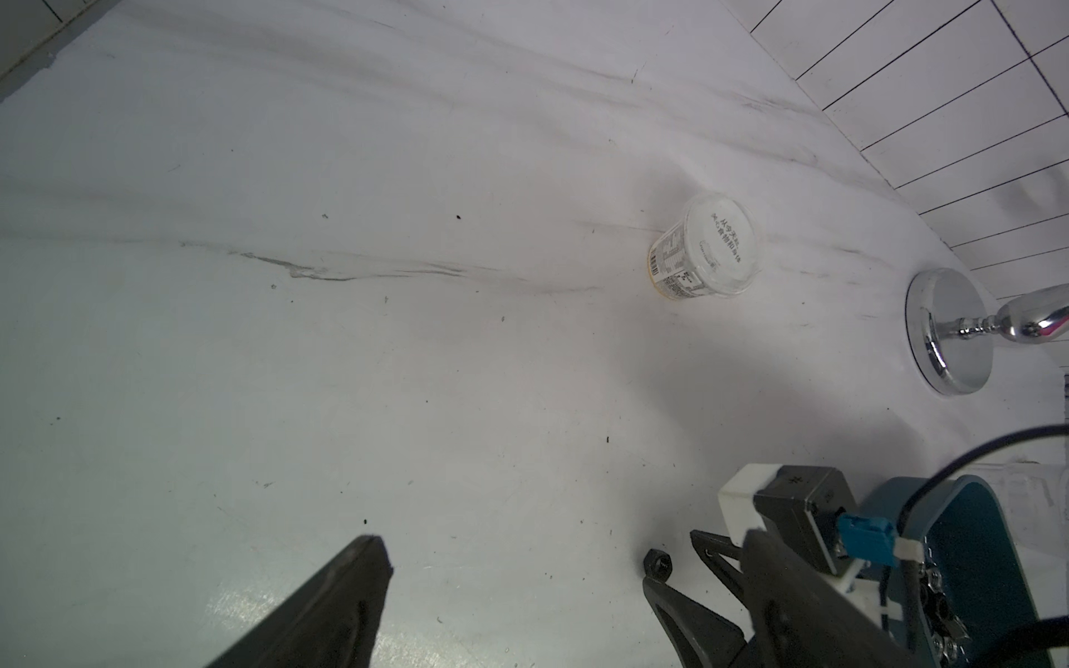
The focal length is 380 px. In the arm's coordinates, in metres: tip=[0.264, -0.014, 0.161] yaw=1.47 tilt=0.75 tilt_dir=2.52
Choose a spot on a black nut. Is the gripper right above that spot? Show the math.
Black nut: pixel (658, 562)
Spot straight below the gripper: (450, 464)
Offset right in the picture ~ 0.146 m
Offset up in the picture ~ -0.071 m
Picture right, in the arm's axes = (cos(yaw), sin(yaw)) = (cos(1.47), sin(1.47)) = (0.101, 0.995)
Picture up, in the arm's axes = (-sin(yaw), cos(yaw)) = (-0.995, 0.101)
Move = offset right * picture right + offset up * picture up = 0.146 * (0.101, 0.995) + (-0.071) * (-0.995, 0.101) = (0.085, 0.138) m
Goal = tip + move = (0.264, -0.014) + (0.085, 0.138) = (0.349, 0.124) m
Length of the move = sqrt(0.085**2 + 0.138**2) = 0.162 m
Lined up (within 0.02 m)? 0.162 >= 0.02, so no
